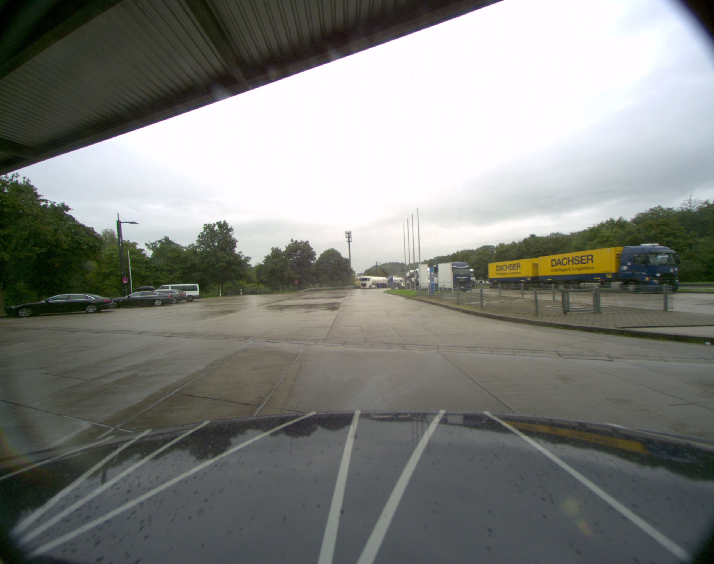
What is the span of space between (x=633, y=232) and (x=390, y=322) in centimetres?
4541

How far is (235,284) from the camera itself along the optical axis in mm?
48255

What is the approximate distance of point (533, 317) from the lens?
899 centimetres

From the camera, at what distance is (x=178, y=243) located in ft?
252

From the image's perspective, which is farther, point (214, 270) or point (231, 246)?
point (231, 246)

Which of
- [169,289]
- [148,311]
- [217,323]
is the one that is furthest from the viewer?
[169,289]

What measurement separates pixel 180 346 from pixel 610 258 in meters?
31.2

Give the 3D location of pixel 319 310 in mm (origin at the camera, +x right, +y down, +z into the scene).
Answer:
(-2406, 1556, 15330)

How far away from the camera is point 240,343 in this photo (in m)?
7.24

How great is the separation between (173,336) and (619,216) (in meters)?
57.3

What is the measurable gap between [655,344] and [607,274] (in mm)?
22532

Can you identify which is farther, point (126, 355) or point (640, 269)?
point (640, 269)

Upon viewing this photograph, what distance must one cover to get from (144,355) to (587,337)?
11.6 meters

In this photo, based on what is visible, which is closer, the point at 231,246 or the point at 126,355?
the point at 126,355

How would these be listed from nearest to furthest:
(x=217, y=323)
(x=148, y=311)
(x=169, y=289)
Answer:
(x=217, y=323)
(x=148, y=311)
(x=169, y=289)

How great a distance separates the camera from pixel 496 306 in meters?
12.7

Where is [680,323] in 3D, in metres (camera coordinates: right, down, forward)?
(9.32, 1.13, 7.26)

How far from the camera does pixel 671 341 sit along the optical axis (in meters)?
5.61

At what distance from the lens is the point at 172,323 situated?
11.9 metres

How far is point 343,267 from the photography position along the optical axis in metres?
64.1

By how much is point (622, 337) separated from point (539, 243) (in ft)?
170

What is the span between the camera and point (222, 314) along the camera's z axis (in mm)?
14839

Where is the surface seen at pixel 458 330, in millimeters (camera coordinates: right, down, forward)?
(3294, 1491, 8265)
